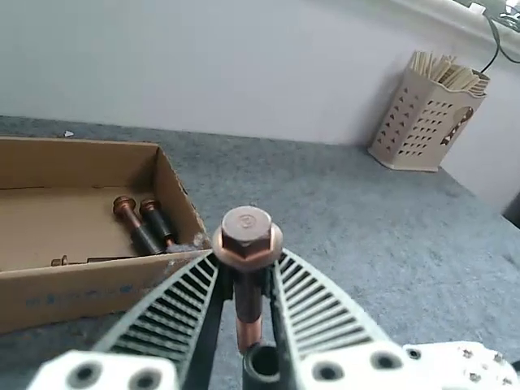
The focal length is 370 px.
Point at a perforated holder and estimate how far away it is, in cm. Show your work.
Location: (426, 114)
Endpoints: (404, 169), (444, 86)
Apparent span = √((444 − 404)² + (169 − 86)²) = 92 px
Real span ≈ 15.2 cm
Distance = focal length × real span / apparent span = 370 × 15.2 / 92 = 61.1 cm
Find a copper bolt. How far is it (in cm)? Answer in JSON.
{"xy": [248, 236], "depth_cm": 10.7}
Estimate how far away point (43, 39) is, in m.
0.380
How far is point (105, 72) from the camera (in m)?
0.425
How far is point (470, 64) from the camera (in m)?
0.660
